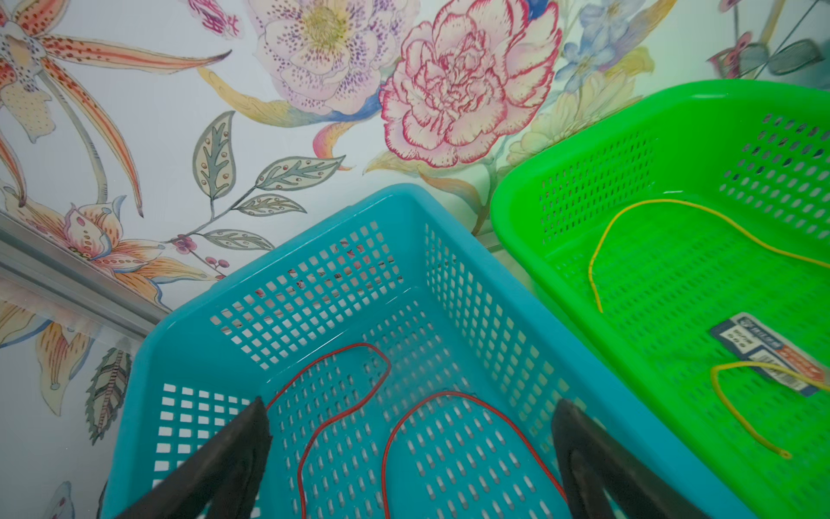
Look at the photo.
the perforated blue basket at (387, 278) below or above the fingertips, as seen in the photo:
Above.
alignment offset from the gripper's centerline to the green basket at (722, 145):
Right by 28.1cm / up by 5.1cm.
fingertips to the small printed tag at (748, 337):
27.4cm.
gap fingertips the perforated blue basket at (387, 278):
21.2cm.
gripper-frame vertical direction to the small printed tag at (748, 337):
Down.
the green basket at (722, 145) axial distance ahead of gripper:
21.2cm.
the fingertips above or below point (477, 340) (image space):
Below.
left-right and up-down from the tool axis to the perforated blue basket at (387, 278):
Left by 2.5cm / down by 7.1cm.
